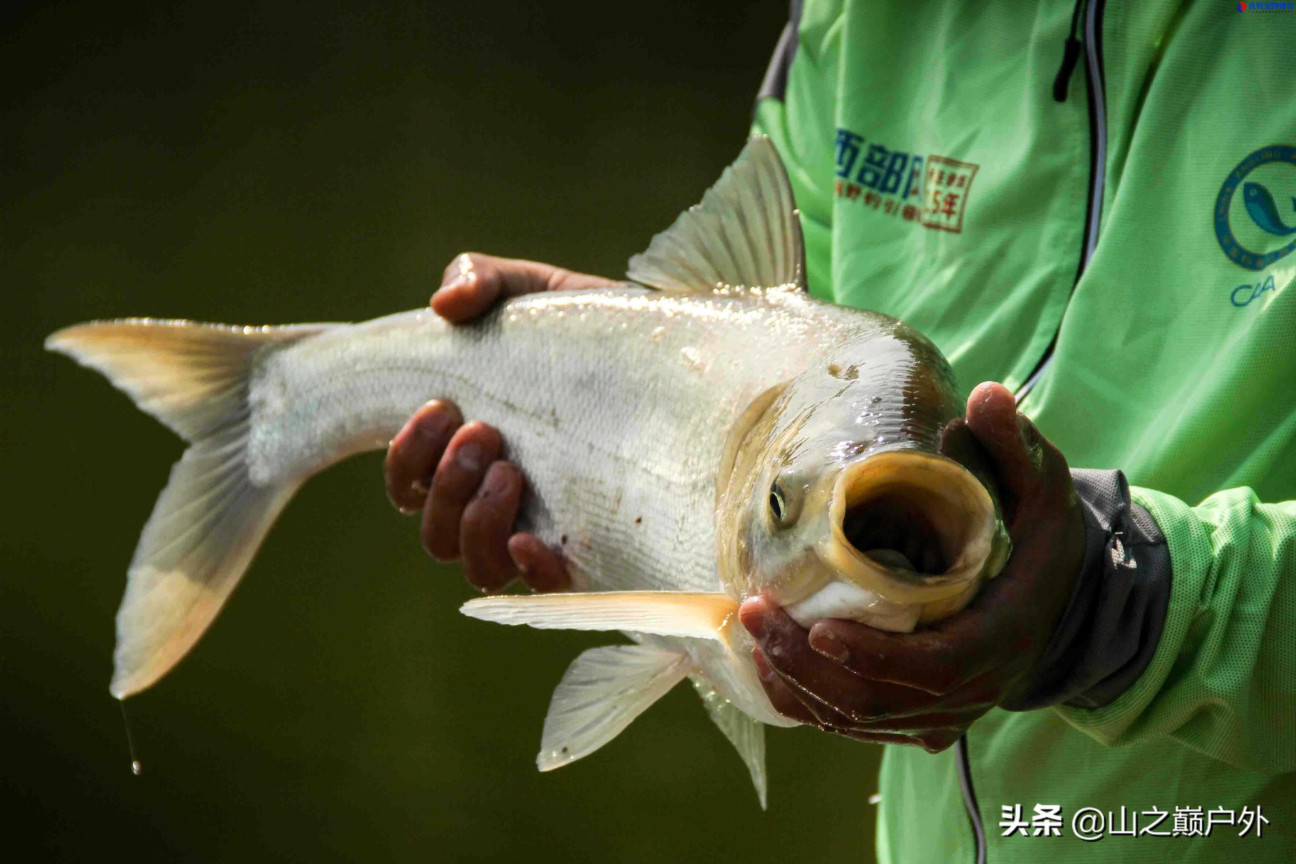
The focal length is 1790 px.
What's the depth to the silver carp near (609,461)? I need it in mm. Digits only.
=> 865
Calculate the distance from the gray mesh cuff near (1106,604) to the silver carp near (609,461). I need it in mm. Digits only.
=> 263
What depth does the camera see the gray mesh cuff near (1106,604) at? I need it in mm. Digits only.
=> 699
Say how far the spot at (293,438) is from the spot at (942,484). I need it in mm. Digits only.
=> 479
Which is farther from the spot the photo was taken from, the spot at (866,172) or the spot at (1211,258)?
=> spot at (866,172)
